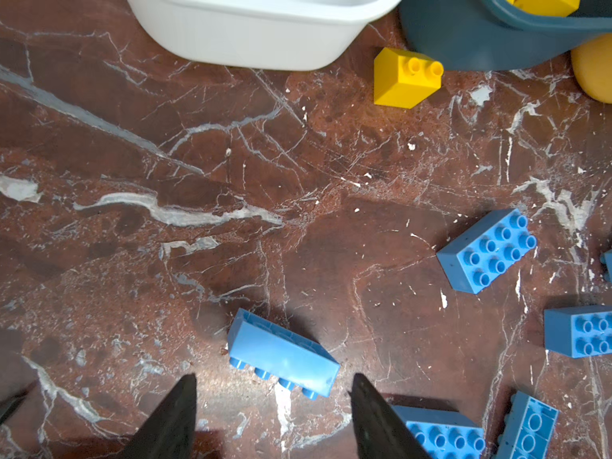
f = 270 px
> Which way should a virtual pan shift the view, left or right, so that the blue brick near (496, 241) drifts toward the centre?
Right
> If you read the photo like a line of English text, does the yellow lego near (406, 75) come after or before the middle?
After
> Which side edge of the image, left or right, would the blue brick near (496, 241) reach first if pushed sideways along the shortest route out?
Right
